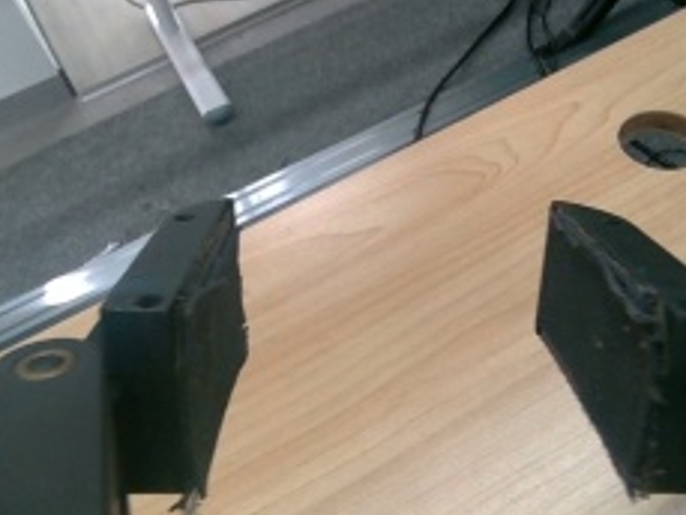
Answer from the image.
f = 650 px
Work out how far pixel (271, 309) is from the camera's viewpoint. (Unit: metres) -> 0.353 m
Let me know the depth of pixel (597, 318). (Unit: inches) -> 3.7 in
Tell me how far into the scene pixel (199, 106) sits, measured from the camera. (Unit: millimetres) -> 1399 mm
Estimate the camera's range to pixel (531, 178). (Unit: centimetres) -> 38.2 cm
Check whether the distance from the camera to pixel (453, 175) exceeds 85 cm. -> No
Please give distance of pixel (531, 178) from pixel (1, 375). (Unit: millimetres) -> 348 mm
